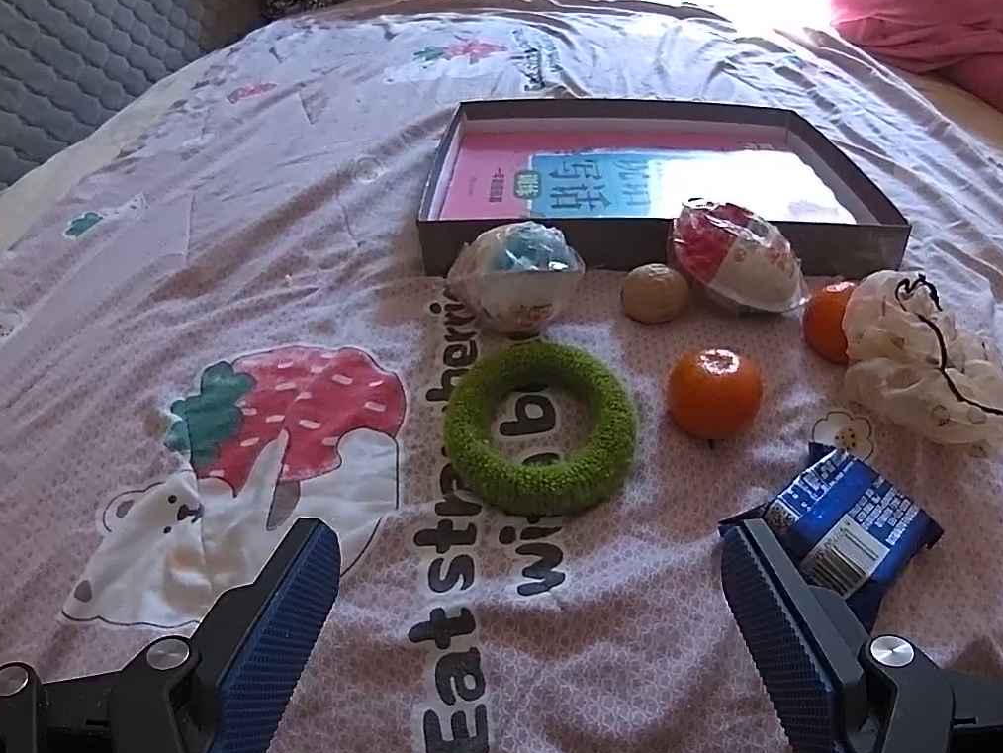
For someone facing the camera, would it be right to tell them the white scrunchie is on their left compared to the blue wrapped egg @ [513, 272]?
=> Yes.
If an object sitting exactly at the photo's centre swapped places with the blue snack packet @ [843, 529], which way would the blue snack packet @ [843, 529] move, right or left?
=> Left.
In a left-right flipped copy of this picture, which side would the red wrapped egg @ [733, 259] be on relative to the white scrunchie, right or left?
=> Right.
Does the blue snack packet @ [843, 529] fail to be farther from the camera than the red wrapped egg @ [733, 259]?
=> Yes.
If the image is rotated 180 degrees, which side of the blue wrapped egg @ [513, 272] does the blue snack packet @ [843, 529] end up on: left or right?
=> Left.
